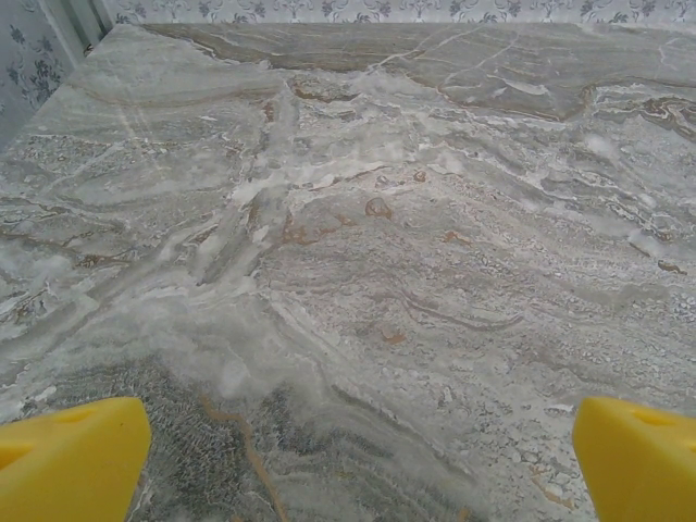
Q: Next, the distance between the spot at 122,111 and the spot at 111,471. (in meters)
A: 0.275 meters
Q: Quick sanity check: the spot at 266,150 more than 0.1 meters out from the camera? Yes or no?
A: yes
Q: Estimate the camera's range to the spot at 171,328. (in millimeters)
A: 182 millimeters
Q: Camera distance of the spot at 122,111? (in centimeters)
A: 28.8 centimeters
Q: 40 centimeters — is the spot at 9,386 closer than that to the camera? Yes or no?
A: yes
